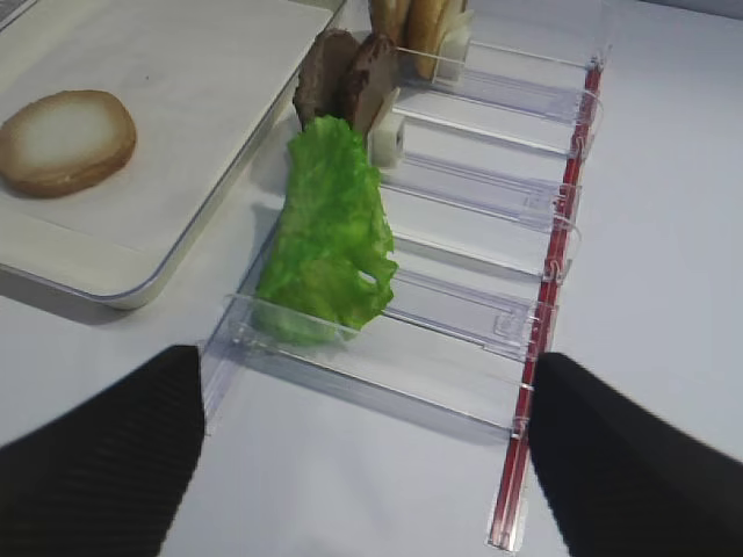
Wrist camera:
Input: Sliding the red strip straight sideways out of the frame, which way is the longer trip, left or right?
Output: left
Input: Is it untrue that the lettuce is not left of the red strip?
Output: yes
